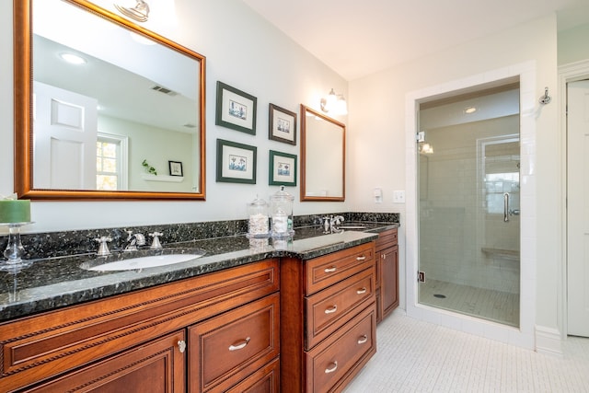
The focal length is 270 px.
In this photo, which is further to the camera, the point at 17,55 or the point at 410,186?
the point at 410,186

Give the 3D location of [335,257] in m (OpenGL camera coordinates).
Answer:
(0.22, -0.33, -1.44)

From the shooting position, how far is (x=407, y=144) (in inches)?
104

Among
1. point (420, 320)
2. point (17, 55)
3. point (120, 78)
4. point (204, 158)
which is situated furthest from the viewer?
point (420, 320)

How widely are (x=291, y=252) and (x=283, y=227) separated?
0.50m

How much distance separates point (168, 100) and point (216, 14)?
705 mm

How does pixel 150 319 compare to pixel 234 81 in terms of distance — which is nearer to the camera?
pixel 150 319

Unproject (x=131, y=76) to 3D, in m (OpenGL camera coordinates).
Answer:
(-0.82, 0.60, -1.35)

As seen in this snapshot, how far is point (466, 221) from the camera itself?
3125 millimetres

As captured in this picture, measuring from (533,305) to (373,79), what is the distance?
8.05ft

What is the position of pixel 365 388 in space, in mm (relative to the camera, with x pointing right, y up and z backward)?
(425, -1146, -1598)

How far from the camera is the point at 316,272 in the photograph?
131 cm

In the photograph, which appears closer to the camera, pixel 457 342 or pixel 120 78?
pixel 120 78

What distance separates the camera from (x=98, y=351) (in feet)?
2.39

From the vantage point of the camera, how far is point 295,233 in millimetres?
1987

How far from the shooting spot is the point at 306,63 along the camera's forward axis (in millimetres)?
2465

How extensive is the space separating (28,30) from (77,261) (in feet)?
3.06

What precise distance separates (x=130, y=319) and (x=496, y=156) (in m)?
3.36

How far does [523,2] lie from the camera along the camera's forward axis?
1.87m

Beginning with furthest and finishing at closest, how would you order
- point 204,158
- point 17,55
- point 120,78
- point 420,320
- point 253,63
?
point 420,320 > point 253,63 > point 204,158 > point 120,78 > point 17,55

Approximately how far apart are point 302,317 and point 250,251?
0.40 metres

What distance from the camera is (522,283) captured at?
2.09m

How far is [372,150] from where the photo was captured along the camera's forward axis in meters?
2.88
